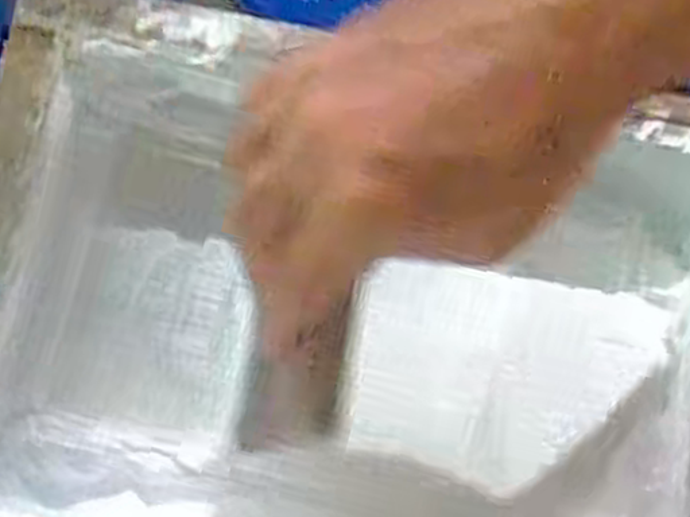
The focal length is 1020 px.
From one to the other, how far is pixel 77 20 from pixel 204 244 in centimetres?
10.7

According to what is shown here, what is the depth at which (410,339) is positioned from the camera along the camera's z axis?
446 mm

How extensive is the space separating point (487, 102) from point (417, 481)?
0.605ft

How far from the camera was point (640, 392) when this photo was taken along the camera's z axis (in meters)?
0.430

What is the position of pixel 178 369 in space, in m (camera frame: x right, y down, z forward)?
(-0.072, 0.050, 0.442)

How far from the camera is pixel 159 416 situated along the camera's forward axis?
1.415 ft

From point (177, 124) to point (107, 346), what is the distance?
104 mm

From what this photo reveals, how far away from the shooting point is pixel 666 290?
0.447m

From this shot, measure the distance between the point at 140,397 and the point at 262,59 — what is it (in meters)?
0.151

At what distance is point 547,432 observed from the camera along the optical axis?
43.1cm

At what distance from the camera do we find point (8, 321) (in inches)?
16.57

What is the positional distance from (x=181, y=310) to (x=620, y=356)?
0.193 meters

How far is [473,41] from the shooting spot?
305 mm

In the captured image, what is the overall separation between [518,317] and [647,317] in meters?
0.056

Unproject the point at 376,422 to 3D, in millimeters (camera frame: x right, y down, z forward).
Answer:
(14, 71, 432)

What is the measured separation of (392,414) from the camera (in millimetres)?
434

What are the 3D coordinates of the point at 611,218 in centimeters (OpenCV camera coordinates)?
(12.1, -1.7, 46.9)

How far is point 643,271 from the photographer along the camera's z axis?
45.2 cm
